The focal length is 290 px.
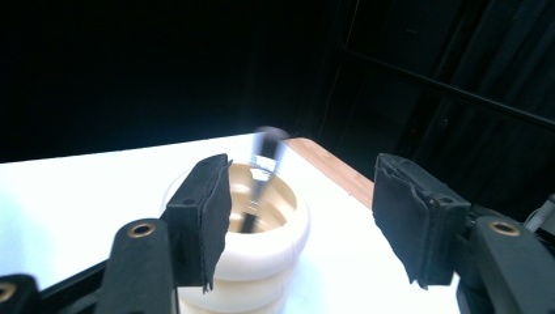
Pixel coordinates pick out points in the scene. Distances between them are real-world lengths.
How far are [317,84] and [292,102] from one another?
13.9cm

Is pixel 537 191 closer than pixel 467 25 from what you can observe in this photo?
No

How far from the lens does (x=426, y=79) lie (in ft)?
3.317

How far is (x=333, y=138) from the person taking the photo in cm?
147.1

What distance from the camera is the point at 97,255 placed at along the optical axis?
240 millimetres

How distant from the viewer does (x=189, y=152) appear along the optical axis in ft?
1.348

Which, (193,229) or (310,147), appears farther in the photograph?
(310,147)

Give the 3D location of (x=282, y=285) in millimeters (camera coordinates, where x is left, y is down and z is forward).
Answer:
(-4, 89, 195)

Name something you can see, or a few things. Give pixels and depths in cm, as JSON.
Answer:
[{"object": "cup", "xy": [262, 221], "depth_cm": 22.4}, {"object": "blurred stick", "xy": [262, 177], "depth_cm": 22.8}]

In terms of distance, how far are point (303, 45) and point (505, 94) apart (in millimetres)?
1206

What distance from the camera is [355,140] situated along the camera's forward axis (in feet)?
4.771

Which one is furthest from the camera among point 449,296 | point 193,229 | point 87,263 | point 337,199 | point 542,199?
point 542,199

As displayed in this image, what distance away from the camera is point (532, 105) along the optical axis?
145.4cm

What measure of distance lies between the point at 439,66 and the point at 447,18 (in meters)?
0.188

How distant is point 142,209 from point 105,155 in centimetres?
11.7

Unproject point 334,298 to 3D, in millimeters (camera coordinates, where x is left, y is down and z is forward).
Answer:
(-51, 127, 254)

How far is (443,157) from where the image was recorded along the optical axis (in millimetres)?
1729

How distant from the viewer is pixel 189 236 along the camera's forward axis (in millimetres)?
70
